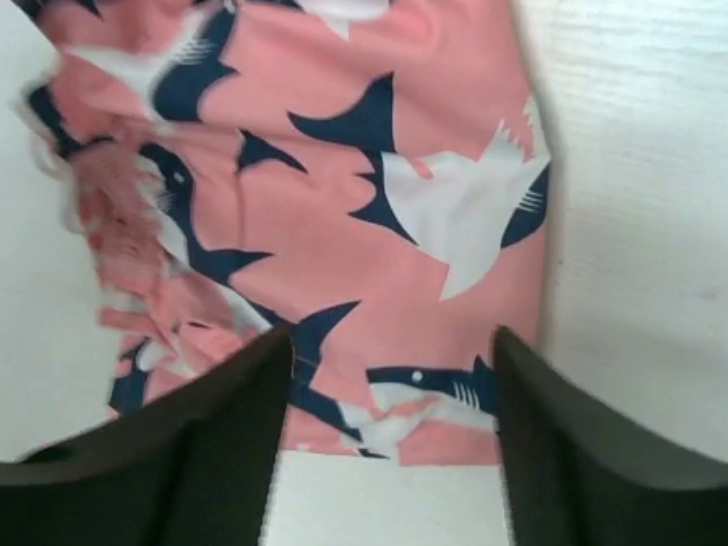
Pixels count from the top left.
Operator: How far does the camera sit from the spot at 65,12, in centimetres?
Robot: 32.7 centimetres
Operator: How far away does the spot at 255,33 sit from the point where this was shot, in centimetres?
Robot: 27.0 centimetres
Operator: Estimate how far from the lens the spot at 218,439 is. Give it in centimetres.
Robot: 10.1 centimetres
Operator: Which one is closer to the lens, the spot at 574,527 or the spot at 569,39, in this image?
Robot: The spot at 574,527
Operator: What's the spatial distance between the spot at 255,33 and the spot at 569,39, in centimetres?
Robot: 13.4 centimetres
